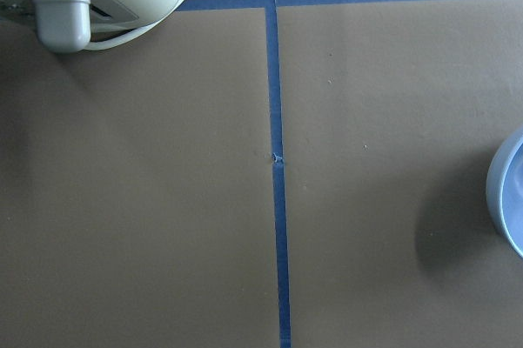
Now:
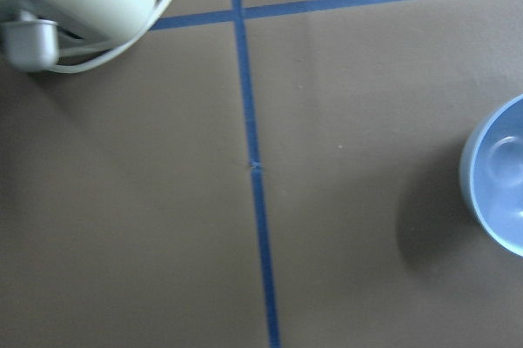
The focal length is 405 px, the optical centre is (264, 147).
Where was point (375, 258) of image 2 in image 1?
[391, 261]
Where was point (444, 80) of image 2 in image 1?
[477, 85]
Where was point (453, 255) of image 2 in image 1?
[470, 262]
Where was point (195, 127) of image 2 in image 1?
[218, 116]
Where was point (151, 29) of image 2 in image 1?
[178, 9]
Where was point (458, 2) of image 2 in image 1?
[498, 5]
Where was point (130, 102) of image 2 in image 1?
[153, 85]
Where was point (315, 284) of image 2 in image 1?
[329, 283]
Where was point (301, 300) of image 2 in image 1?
[314, 298]
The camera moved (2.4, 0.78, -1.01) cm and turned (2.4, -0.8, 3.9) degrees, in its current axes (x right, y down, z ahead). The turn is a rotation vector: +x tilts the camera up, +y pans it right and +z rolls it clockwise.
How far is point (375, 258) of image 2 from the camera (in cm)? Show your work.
Match in image 1: (391, 261)
Lens distortion: small
Corrected for the turn = (391, 261) rotated by (-2.4, 0.8, -3.9) degrees = (407, 271)
Parallax in x = 407 - 375 = 32 px
Pixels from centre = 407 - 264 = 143 px
Depth = (focal length · move right - pixels from centre · move ahead) / parallax = (405 · 2.4 - 143 · (-1.01)) / 32 = (972 - (-144.43)) / 32 = 1116.43 / 32 = 34.9 cm
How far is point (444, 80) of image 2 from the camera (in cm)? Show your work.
Match in image 1: (477, 85)
Lens distortion: small
Corrected for the turn = (477, 85) rotated by (-2.4, 0.8, -3.9) degrees = (479, 87)
Parallax in x = 479 - 444 = 35 px
Pixels from centre = 479 - 264 = 215 px
Depth = (focal length · move right - pixels from centre · move ahead) / parallax = (405 · 2.4 - 215 · (-1.01)) / 35 = (972 - (-217.15)) / 35 = 1189.15 / 35 = 34.0 cm
